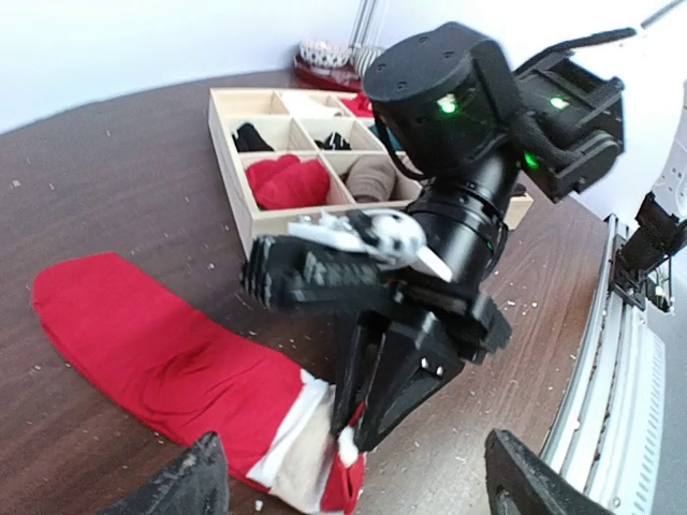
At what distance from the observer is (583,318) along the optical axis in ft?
1.152

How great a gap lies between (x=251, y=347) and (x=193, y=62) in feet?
1.879

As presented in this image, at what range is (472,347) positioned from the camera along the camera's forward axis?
0.189 meters

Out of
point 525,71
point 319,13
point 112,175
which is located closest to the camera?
point 525,71

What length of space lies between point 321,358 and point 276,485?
9.5cm

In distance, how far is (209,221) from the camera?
0.307m

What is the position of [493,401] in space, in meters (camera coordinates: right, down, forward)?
(0.107, 0.103, 0.250)

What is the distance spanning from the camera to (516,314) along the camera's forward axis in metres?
0.326

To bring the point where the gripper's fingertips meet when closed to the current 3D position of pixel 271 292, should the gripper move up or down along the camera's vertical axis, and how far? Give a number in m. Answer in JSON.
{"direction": "up", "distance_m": 0.044}

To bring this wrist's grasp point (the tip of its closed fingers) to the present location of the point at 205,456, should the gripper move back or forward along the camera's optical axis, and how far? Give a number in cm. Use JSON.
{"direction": "back", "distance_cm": 1.7}

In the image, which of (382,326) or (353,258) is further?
(382,326)

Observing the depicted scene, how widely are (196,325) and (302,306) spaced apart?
0.456 ft

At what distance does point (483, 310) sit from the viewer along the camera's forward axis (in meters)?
0.161

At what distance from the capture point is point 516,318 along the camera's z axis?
0.322m

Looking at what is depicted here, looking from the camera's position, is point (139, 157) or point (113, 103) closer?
point (139, 157)

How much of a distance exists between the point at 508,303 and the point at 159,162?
39.9cm

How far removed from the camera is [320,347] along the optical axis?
24.9cm

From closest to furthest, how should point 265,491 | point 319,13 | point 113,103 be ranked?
point 265,491, point 113,103, point 319,13

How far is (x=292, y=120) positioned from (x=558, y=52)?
288mm

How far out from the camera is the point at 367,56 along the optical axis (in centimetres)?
68.3

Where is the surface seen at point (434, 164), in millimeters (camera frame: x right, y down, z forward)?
(42, -54, 179)

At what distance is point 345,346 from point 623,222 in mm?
722

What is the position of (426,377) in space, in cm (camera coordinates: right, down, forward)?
(4.1, 6.1, 19.5)

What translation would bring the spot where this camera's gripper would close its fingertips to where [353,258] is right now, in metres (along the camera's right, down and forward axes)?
(-0.001, -0.056, 0.043)

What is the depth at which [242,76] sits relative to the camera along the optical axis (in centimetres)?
59.4

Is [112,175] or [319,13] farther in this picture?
[319,13]

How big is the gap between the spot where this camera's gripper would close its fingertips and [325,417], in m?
0.113
